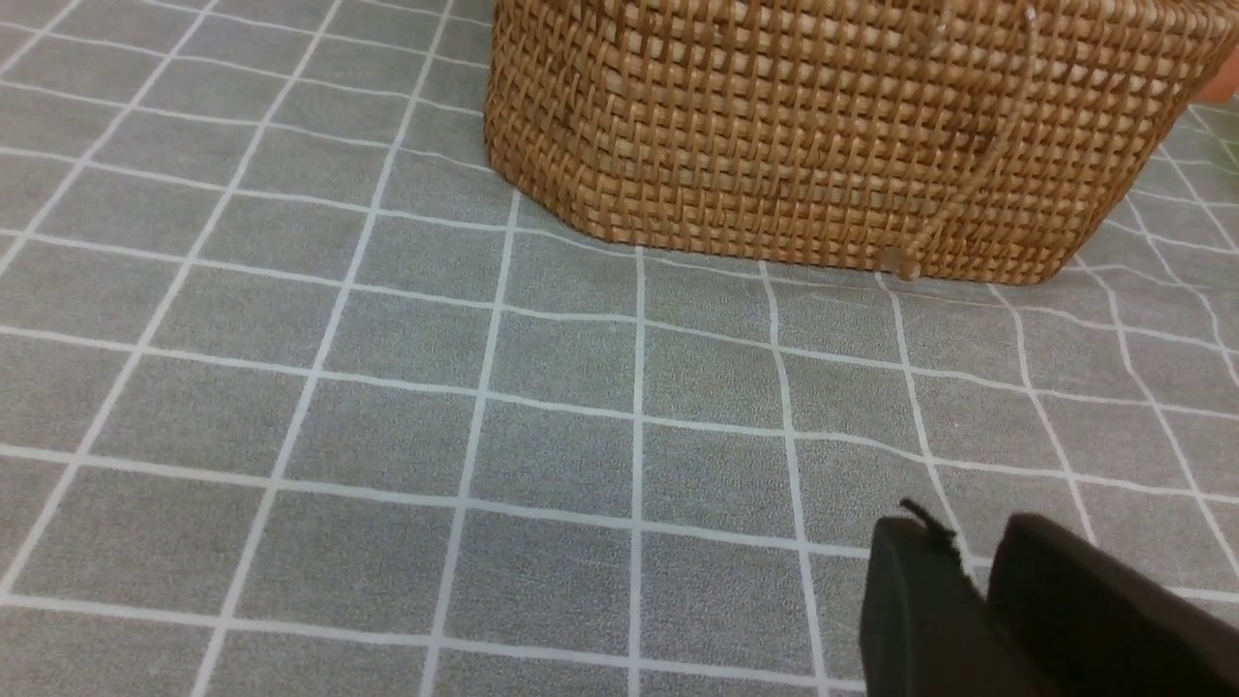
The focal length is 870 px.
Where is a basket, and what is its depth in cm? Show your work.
Position in the image: (823, 125)
Endpoints: (484, 142), (1161, 142)
Apparent size = 1161 - 484 = 677 px
Actual size ~ 25.1 cm
Depth = focal length * actual size / apparent size = 870 * 25.1 / 677 = 32.3 cm
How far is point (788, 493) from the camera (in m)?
0.265
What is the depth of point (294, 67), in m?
0.376
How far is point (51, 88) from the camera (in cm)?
33.4
